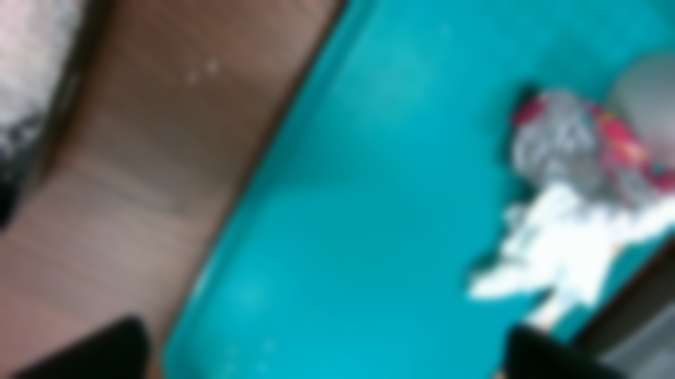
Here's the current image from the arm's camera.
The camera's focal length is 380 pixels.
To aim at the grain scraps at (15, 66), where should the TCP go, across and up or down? 163 millimeters left, 52 millimeters up.
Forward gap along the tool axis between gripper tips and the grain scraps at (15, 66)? Approximately 134 millimeters.
